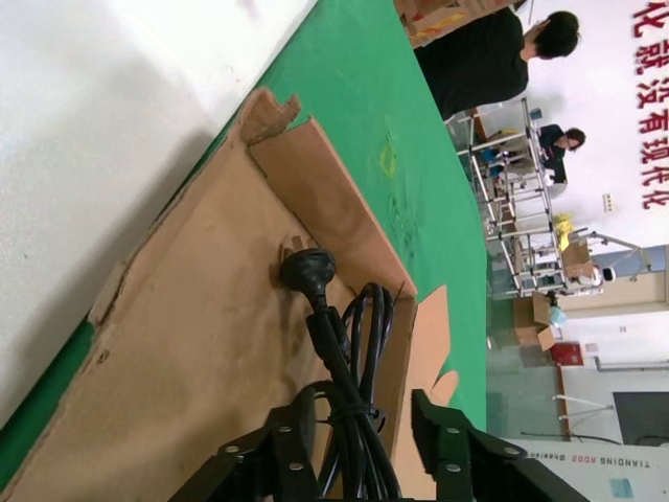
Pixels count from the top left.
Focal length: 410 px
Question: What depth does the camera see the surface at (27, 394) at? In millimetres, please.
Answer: about 150 millimetres

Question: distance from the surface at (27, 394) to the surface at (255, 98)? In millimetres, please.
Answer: about 169 millimetres

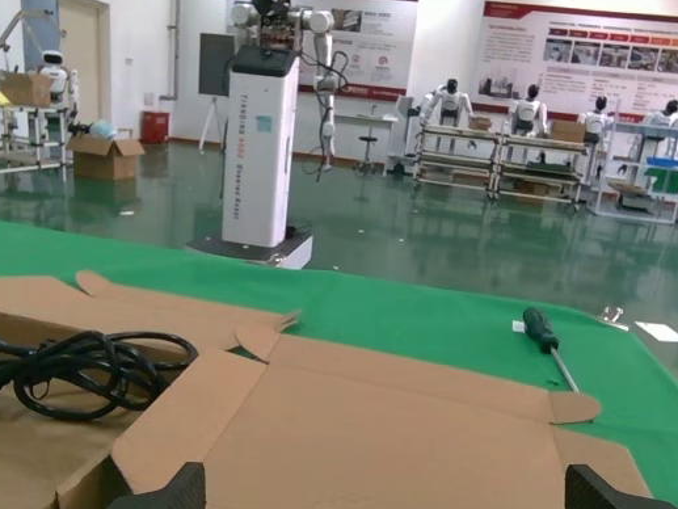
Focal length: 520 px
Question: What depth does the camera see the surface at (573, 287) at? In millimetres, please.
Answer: about 3489 millimetres

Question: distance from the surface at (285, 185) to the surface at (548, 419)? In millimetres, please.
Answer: about 2329 millimetres

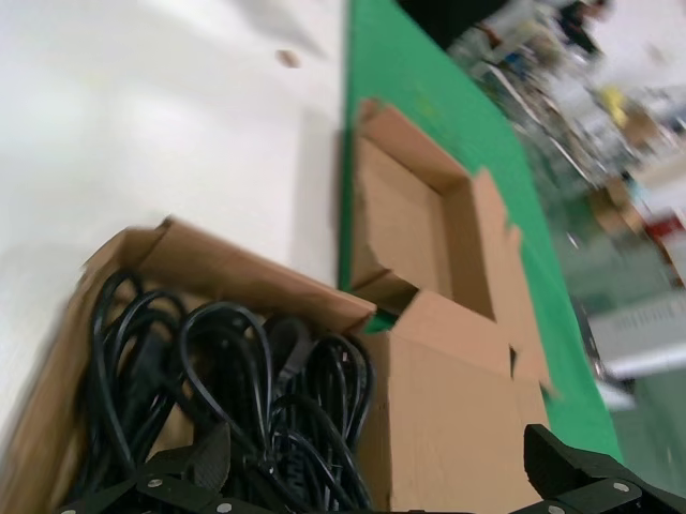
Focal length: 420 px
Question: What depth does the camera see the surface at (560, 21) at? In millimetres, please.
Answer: about 4336 millimetres

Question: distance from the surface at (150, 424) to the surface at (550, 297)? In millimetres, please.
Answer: about 715 millimetres

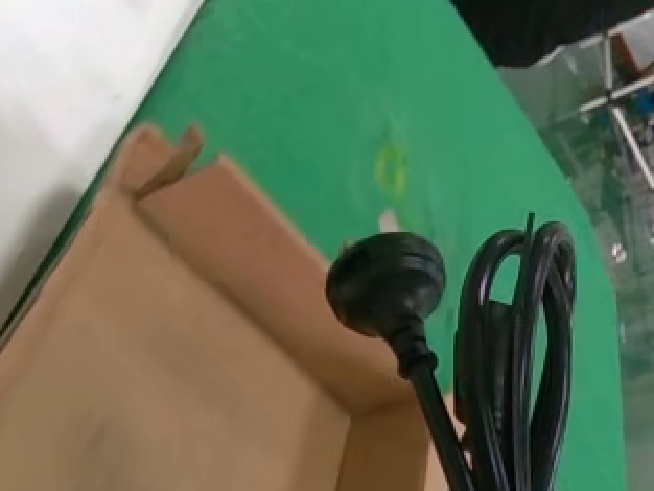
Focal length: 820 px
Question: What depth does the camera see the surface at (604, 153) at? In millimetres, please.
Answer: about 4300 millimetres

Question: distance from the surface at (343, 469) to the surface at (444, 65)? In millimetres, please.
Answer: about 417 millimetres

